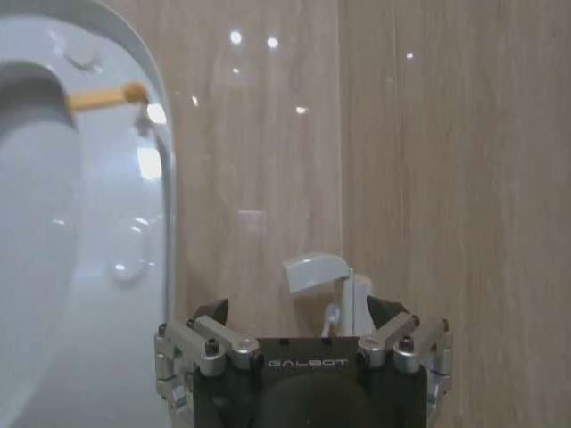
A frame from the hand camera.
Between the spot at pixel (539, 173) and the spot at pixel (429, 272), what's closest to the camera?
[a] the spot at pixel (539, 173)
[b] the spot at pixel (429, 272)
a
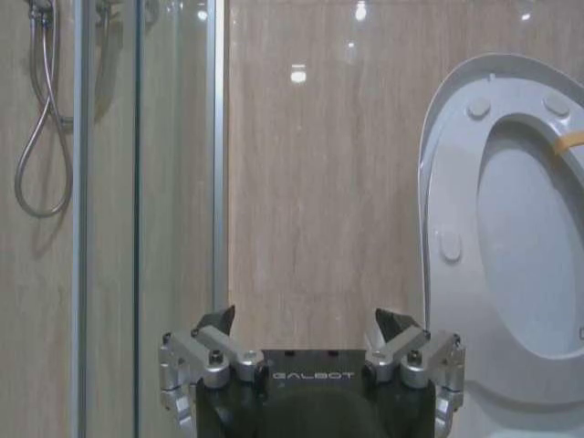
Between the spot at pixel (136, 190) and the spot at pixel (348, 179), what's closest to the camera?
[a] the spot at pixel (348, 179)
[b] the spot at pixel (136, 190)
b
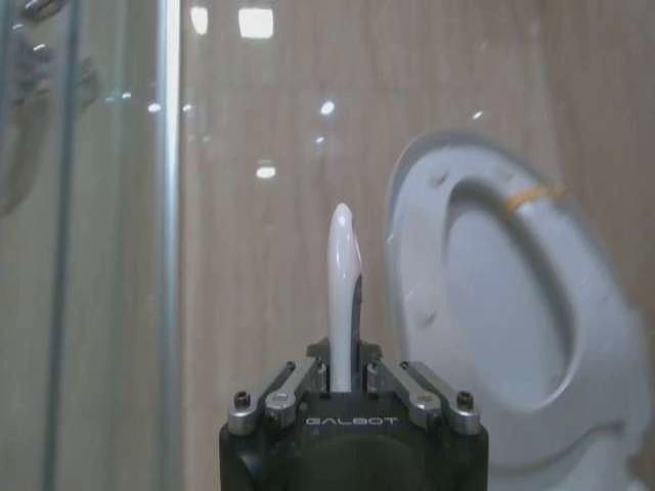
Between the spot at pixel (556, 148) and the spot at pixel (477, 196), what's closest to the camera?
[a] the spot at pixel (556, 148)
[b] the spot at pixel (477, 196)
b
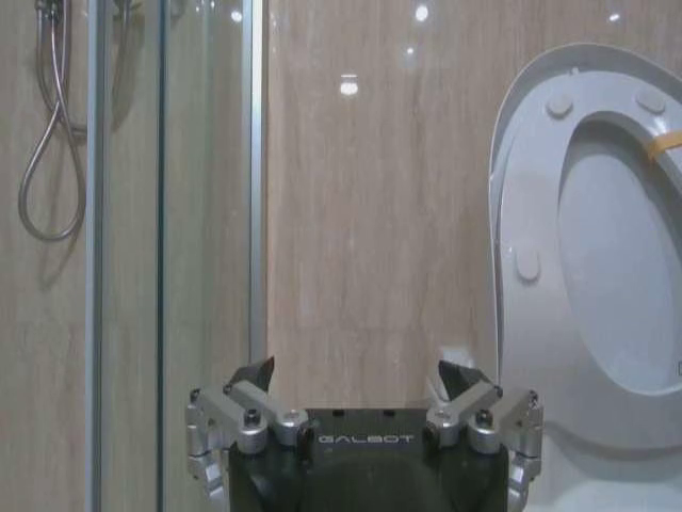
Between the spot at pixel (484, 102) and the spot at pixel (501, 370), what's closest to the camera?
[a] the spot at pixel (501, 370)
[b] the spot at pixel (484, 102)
a
